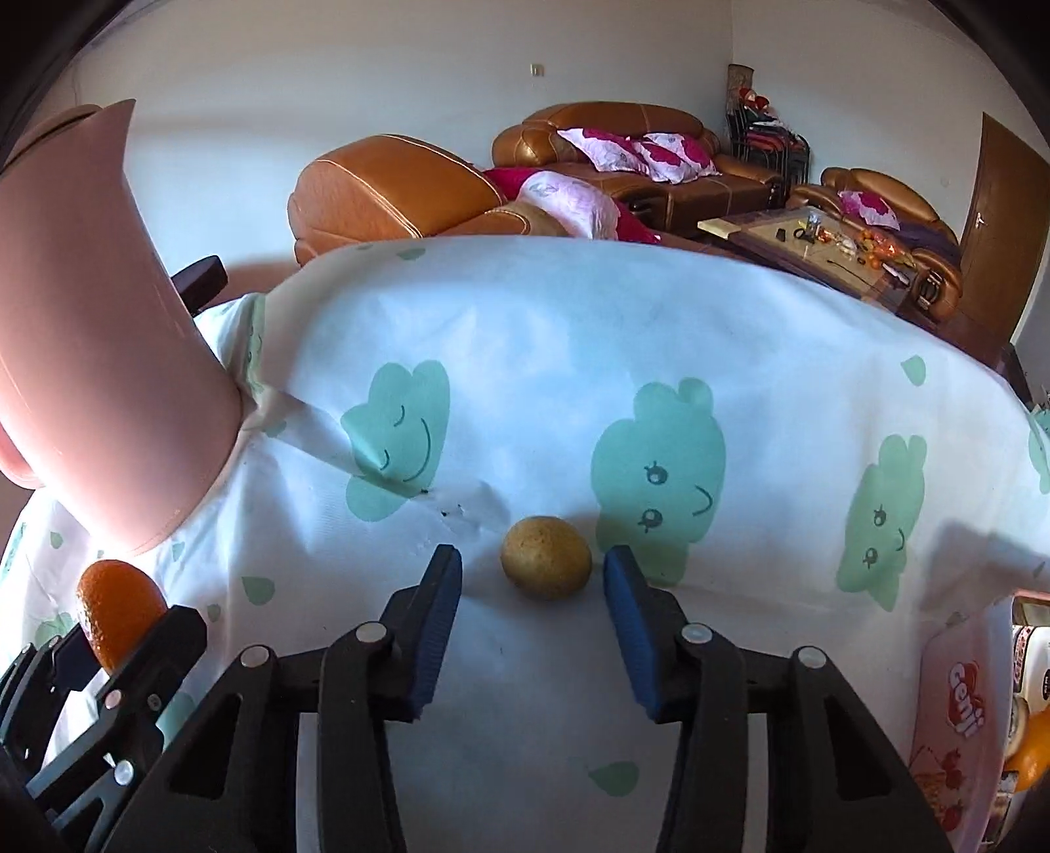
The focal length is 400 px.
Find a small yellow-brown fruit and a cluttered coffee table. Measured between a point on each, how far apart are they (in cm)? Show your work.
Small yellow-brown fruit: pixel (546, 556), depth ≈ 11.2 cm
Cluttered coffee table: pixel (814, 243), depth ≈ 114.6 cm
Offset in the image plane ≈ 142.2 cm
Depth offset = 114.6 − 11.2 = 103.4 cm
Distance = √(offset in the image plane² + depth offset²) = √(142.2² + 103.4²) = 175.8 cm
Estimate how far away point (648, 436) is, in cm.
12.4
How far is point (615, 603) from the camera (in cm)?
10.3
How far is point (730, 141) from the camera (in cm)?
252.5
